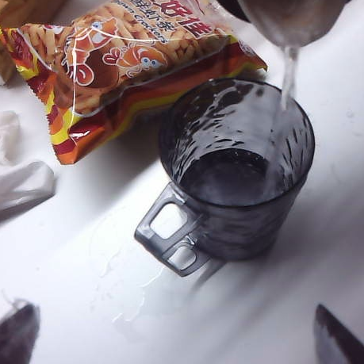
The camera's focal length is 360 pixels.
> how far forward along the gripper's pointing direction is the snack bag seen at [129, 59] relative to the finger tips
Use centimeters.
About 18.9 cm.
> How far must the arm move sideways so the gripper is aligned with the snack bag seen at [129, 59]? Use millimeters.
45 mm left.
